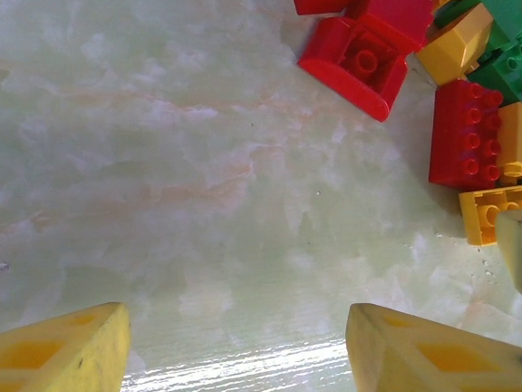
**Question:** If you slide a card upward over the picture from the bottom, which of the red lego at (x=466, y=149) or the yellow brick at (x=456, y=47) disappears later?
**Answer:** the yellow brick

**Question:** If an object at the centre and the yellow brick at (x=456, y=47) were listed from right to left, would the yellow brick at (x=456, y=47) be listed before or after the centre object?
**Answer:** before

